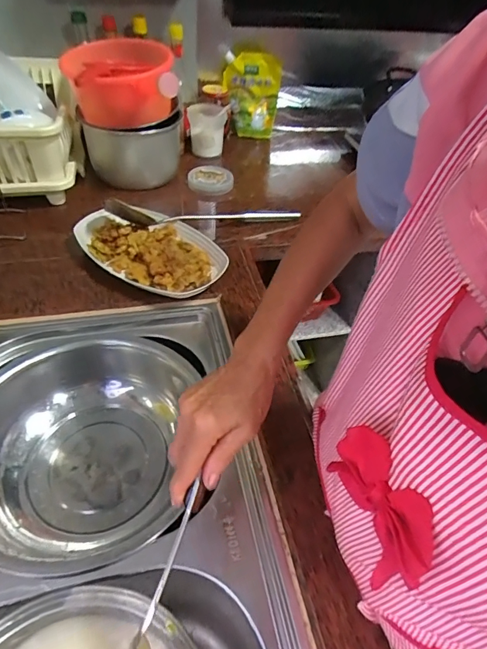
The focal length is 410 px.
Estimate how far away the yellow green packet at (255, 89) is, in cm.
111.0
